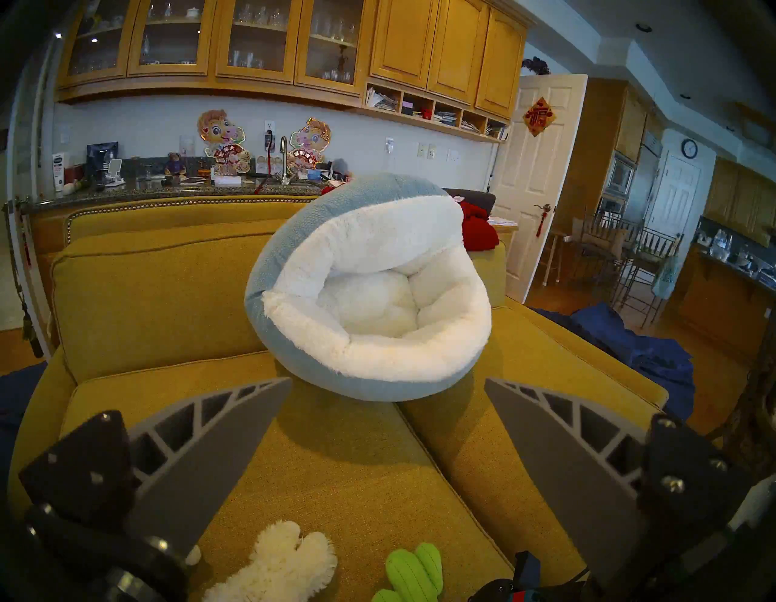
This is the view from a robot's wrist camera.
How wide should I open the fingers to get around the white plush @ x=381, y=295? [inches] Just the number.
9.7

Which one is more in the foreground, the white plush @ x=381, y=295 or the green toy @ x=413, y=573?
green toy

